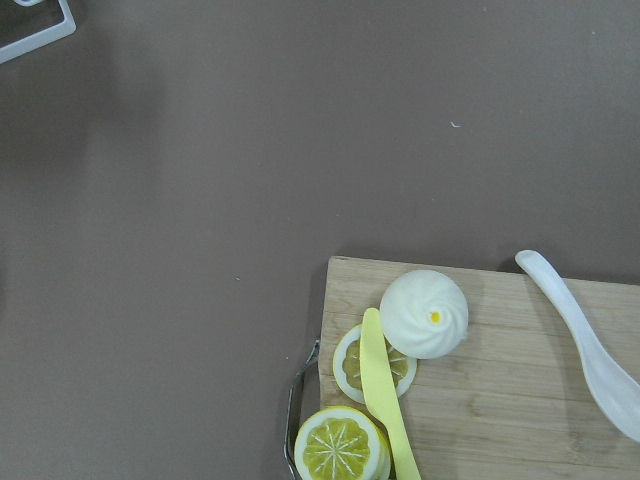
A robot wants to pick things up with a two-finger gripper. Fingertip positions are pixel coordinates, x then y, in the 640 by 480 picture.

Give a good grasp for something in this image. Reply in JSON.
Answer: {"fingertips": [[400, 369], [440, 257]]}

